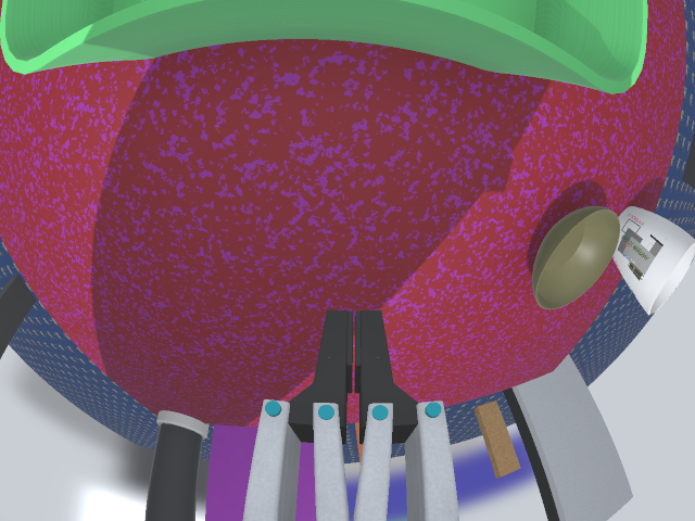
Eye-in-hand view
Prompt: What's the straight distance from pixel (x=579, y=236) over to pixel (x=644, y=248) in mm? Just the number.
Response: 68

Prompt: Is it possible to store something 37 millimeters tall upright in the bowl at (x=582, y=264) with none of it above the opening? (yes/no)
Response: No

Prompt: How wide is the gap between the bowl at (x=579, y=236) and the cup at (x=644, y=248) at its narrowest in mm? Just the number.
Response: 26

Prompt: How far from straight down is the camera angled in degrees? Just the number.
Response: 38

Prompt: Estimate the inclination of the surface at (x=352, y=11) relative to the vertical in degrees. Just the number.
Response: 0

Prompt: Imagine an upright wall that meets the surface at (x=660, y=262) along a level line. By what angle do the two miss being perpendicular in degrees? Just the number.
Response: 86

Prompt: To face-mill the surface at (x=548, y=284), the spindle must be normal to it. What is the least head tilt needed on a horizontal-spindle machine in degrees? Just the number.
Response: 45

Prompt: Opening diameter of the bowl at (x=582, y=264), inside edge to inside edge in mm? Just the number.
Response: 92

